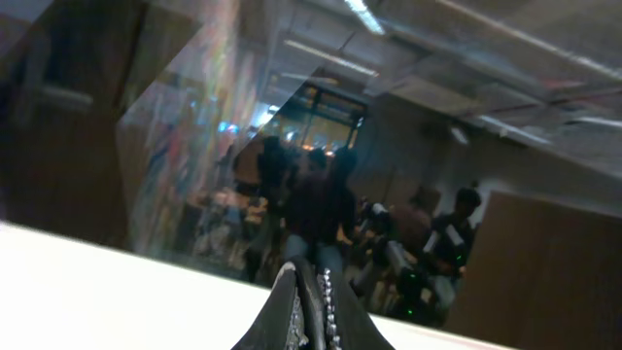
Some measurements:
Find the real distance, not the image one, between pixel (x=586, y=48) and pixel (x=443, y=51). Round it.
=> 1.1 meters.
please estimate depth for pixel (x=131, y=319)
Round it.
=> 0.5 meters.
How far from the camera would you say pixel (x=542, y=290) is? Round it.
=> 1.7 meters.
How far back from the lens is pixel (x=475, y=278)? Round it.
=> 1.7 meters.
